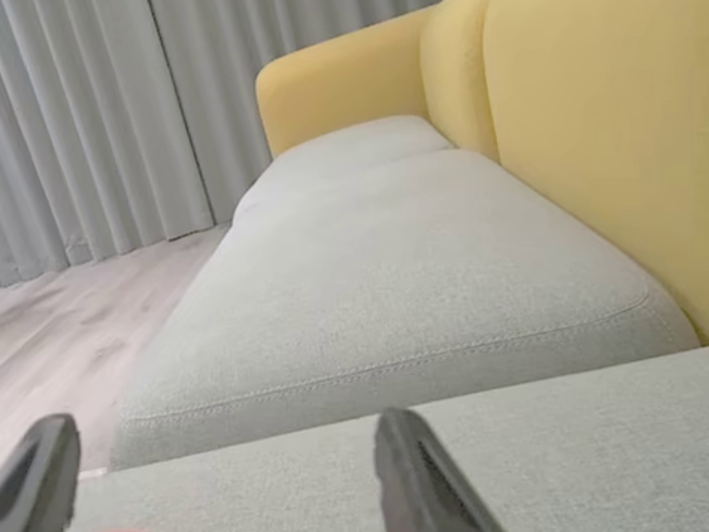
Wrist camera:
Would the spot at column 314, row 133 be farther from the viewpoint than the spot at column 557, row 313?
(A) Yes
(B) No
A
Would the spot at column 96, row 9 be farther from the viewpoint than the spot at column 20, row 335?
(A) Yes
(B) No
A
Say the depth of the spot at column 473, row 298.
(A) 0.43 m
(B) 0.73 m
(C) 1.22 m
(D) 2.05 m
B
The spot at column 703, row 277 is less than 0.3 m from camera, true?
(A) Yes
(B) No
B
Distance, the spot at column 703, row 277 to the spot at column 20, row 335?
(A) 1.20 m
(B) 2.60 m
B
Give me the direct distance from the spot at column 96, row 9 to the spot at column 473, row 298.
(A) 3.55 m
(B) 7.42 m
A
Say the depth of the spot at column 638, row 54.
(A) 1.14 m
(B) 0.78 m
(C) 0.53 m
B
